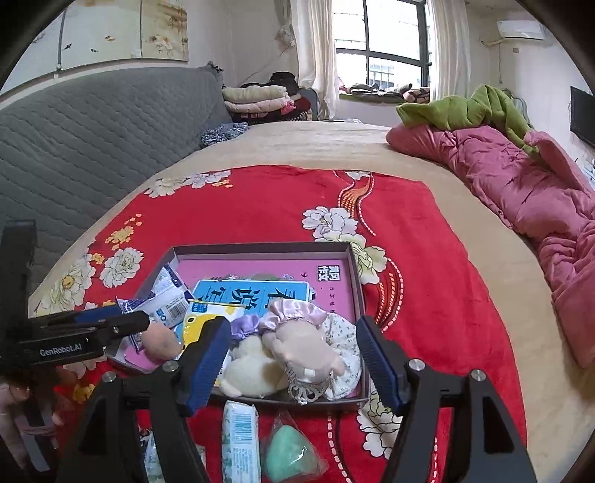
Operator: Depth to the spot at 133,107, please.
Robot: 24.5 inches
Operator: Is the spot at 308,200 or is the spot at 253,258 the farther one from the camera?
Robot: the spot at 308,200
Operator: Figure out whether the spot at 383,216 or the spot at 293,191 is nearer the camera.
Robot: the spot at 383,216
Operator: Estimate the camera's range to the spot at 202,321.
Robot: 10.0 inches
